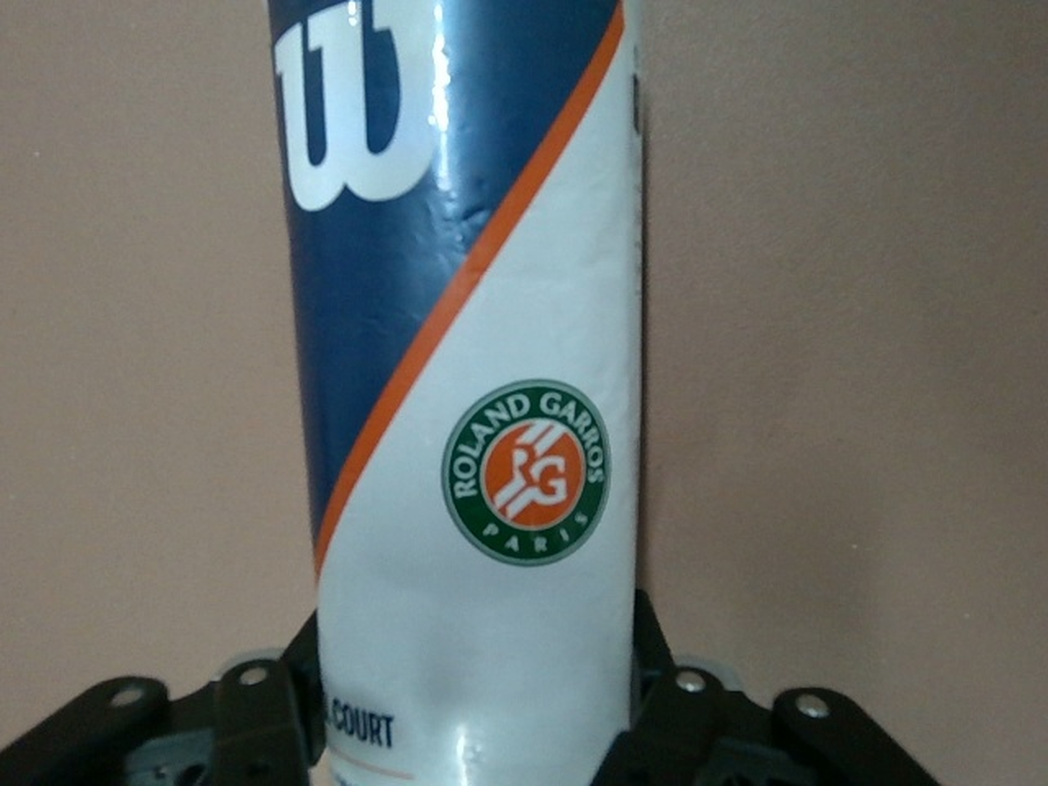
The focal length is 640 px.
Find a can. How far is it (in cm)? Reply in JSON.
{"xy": [460, 135], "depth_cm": 9.4}
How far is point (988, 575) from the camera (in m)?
0.170
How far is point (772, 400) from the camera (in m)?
0.169
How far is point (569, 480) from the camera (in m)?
0.106
